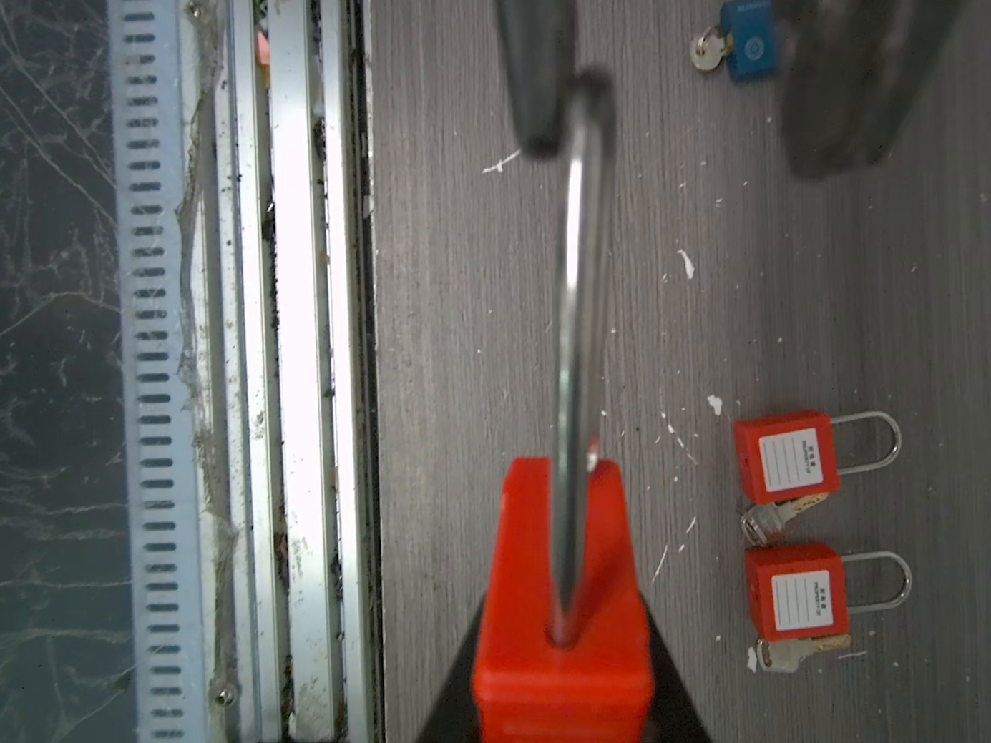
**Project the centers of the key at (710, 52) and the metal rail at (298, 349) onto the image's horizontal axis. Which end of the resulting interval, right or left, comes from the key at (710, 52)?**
Right.

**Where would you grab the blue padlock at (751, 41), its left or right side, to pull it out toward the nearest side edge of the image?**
Right.

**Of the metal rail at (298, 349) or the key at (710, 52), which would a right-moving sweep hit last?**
The key.

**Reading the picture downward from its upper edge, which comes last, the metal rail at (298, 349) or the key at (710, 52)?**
The metal rail.

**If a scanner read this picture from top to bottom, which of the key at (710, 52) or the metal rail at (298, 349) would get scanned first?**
The key.

